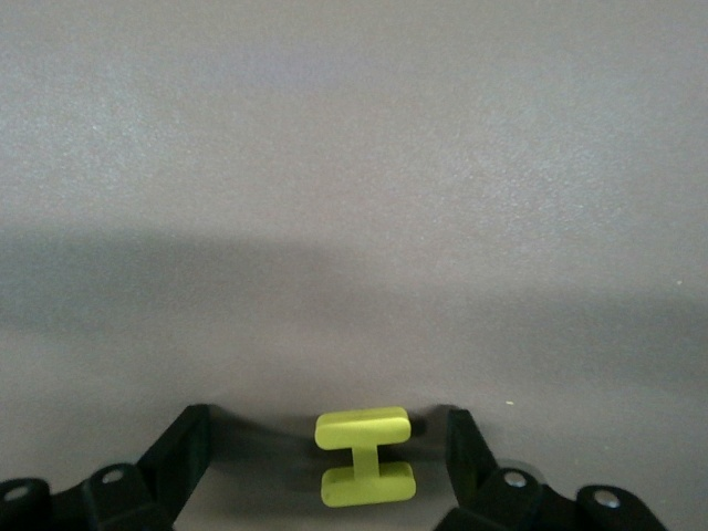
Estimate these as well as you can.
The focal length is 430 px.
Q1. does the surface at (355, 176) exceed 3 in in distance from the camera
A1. yes

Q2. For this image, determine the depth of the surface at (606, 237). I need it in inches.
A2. Around 5.5 in.

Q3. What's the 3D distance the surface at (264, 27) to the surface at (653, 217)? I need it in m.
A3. Just about 0.139 m.

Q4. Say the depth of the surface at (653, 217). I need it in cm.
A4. It's about 14.1 cm away.

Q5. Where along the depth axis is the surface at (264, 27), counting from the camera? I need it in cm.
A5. 13.1 cm, roughly.

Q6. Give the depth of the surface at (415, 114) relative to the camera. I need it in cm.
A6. It's roughly 13.5 cm from the lens.

